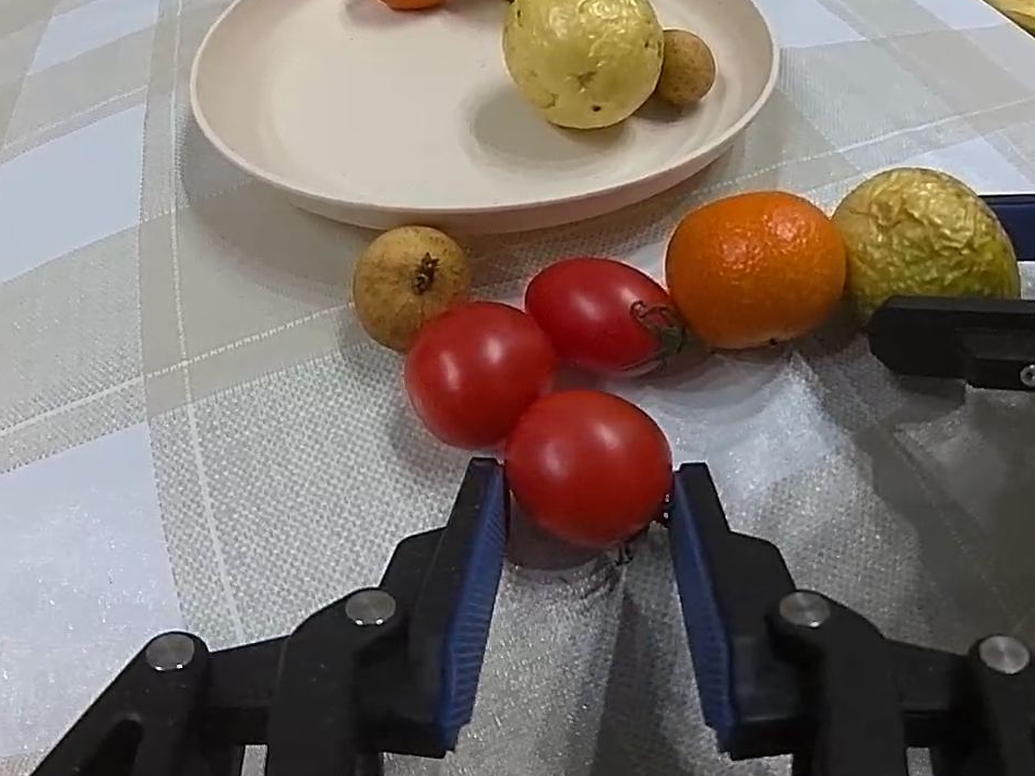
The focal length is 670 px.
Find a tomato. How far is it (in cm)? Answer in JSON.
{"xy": [590, 466], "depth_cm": 11.9}
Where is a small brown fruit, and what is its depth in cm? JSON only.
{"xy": [414, 274], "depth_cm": 16.6}
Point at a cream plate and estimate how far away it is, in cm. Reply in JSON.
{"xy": [377, 116], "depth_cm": 24.3}
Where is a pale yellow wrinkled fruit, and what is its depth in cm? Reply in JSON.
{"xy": [917, 229], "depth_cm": 15.7}
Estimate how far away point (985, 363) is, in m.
0.12
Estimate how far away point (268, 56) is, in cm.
25.7
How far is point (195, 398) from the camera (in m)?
0.17
